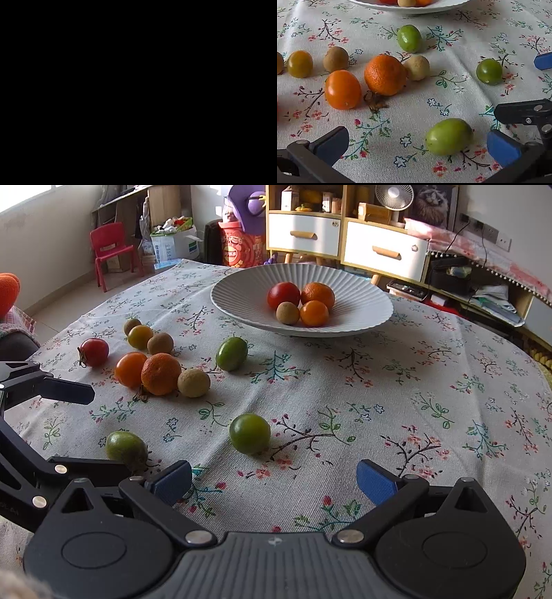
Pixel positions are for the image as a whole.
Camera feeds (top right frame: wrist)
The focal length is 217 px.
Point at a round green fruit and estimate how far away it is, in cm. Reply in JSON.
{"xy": [489, 71], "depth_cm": 19.8}
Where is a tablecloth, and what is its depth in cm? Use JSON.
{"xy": [482, 21], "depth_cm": 30.4}
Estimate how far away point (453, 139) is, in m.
0.141
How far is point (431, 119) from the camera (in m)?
0.177
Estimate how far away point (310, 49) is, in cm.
23.1
